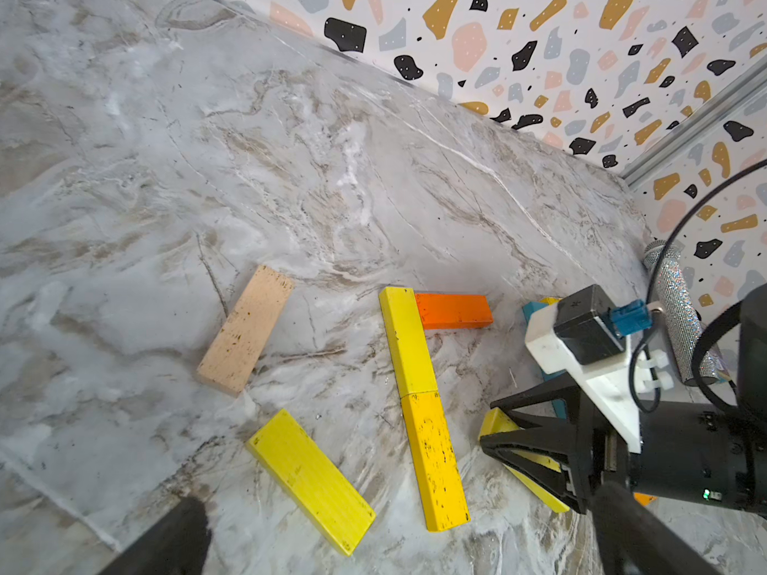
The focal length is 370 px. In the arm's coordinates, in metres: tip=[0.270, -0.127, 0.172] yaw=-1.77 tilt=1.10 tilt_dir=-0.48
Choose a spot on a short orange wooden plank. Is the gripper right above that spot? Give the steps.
Short orange wooden plank: at (446, 310)
Spot straight below the gripper: (254, 534)
Gap right in the picture ~ 0.139 m
Gap up in the picture ~ 0.168 m
Picture right, in the arm's axes = (cos(yaw), sin(yaw)) = (cos(-1.77), sin(-1.77)) = (-0.198, -0.980)
Picture up, in the arm's axes = (-sin(yaw), cos(yaw)) = (0.980, -0.198)
Move = gap right * picture right + gap up * picture up = 0.139 * (-0.198, -0.980) + 0.168 * (0.980, -0.198) = (0.137, -0.169) m
Target = tip + move = (0.270, -0.127) + (0.137, -0.169) = (0.407, -0.296) m
Distance to move = sqrt(0.137**2 + (-0.169)**2) = 0.218 m
Lined up (within 0.02 m)? 0.218 >= 0.02, so no
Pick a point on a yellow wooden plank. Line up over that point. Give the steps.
Yellow wooden plank: at (284, 448)
Spot straight below the gripper: (254, 534)
Gap right in the picture ~ 0.008 m
Gap up in the picture ~ 0.042 m
Picture right, in the arm's axes = (cos(yaw), sin(yaw)) = (cos(-1.77), sin(-1.77)) = (-0.198, -0.980)
Picture up, in the arm's axes = (-sin(yaw), cos(yaw)) = (0.980, -0.198)
Move = gap right * picture right + gap up * picture up = 0.008 * (-0.198, -0.980) + 0.042 * (0.980, -0.198) = (0.040, -0.016) m
Target = tip + move = (0.270, -0.127) + (0.040, -0.016) = (0.310, -0.143) m
Distance to move = sqrt(0.040**2 + (-0.016)**2) = 0.043 m
Already lined up (within 0.02 m)? 0.043 >= 0.02, so no
